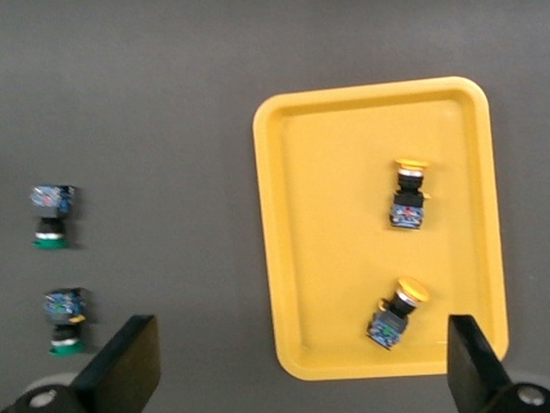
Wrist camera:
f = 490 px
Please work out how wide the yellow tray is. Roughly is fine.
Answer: 27 cm
